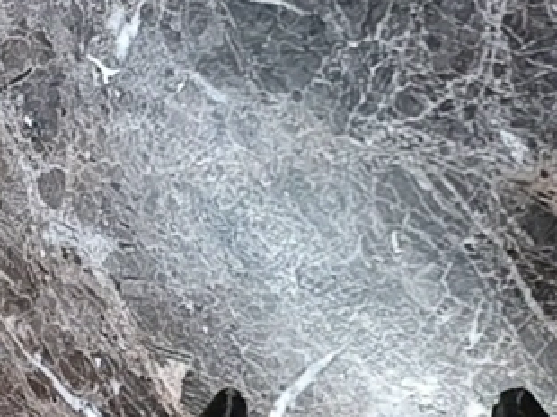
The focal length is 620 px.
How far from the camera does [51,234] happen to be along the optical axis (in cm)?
23.0

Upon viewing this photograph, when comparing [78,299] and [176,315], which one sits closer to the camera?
[176,315]

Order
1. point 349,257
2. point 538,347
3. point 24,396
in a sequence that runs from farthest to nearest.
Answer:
point 24,396, point 349,257, point 538,347

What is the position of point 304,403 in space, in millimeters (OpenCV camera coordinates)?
(7, 59, 180)

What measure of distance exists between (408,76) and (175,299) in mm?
104

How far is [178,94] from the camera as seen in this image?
0.636ft

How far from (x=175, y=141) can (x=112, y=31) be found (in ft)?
0.162

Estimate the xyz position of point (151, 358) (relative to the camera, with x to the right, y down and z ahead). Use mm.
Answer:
(-44, 52, 208)

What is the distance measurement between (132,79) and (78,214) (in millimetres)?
55

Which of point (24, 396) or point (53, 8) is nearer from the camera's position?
point (53, 8)

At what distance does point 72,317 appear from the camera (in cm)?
22.7

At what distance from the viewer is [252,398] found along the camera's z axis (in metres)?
0.188

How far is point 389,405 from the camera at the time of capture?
166mm

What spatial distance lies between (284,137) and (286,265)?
0.121ft

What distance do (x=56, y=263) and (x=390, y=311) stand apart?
0.134m

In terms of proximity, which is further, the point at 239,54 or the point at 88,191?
the point at 88,191

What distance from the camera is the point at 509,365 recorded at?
0.148 metres

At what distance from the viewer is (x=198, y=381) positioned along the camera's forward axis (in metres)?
0.199

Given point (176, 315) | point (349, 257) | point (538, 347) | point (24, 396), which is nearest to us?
point (538, 347)

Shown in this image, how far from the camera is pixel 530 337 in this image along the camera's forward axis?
0.145 meters

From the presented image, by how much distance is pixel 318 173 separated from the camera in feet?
0.562

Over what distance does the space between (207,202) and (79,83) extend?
7.2cm

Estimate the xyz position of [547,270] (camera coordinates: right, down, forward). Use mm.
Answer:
(66, 17, 142)
